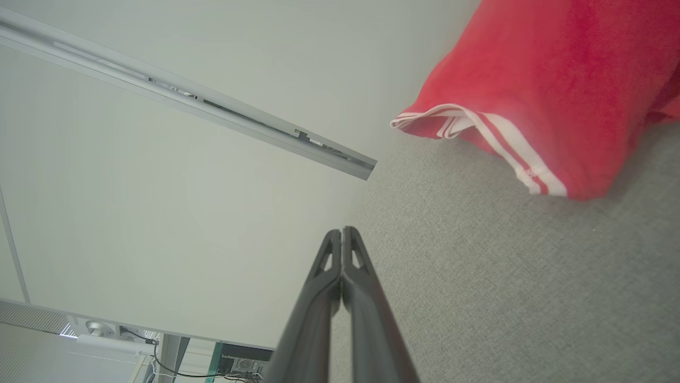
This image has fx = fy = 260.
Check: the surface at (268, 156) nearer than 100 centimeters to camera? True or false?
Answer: true
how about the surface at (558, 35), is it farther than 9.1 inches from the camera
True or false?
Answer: false
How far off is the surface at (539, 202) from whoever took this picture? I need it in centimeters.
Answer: The surface at (539, 202) lies at roughly 17 centimeters from the camera.
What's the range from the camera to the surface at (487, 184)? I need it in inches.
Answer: From the lens, the surface at (487, 184) is about 9 inches away.
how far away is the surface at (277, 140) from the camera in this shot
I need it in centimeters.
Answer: From where the picture was taken, the surface at (277, 140) is about 71 centimeters away.
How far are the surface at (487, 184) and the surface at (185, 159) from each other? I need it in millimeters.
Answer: From the surface at (487, 184) to the surface at (185, 159) it is 752 millimeters.
